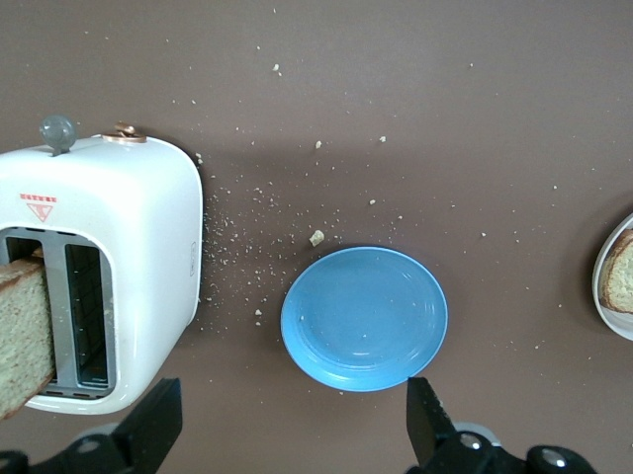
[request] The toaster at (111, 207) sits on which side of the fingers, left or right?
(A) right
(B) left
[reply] B
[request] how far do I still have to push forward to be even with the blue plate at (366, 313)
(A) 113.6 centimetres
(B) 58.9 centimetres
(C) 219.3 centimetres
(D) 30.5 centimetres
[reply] D
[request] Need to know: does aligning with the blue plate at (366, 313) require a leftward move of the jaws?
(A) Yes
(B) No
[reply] B
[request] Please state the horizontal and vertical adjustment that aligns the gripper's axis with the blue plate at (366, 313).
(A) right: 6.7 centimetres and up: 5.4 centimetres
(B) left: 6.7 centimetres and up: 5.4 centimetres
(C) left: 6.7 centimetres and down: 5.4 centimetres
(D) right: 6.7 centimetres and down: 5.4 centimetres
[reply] D
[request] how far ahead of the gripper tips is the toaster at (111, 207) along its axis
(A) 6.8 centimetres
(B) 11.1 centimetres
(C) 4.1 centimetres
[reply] B
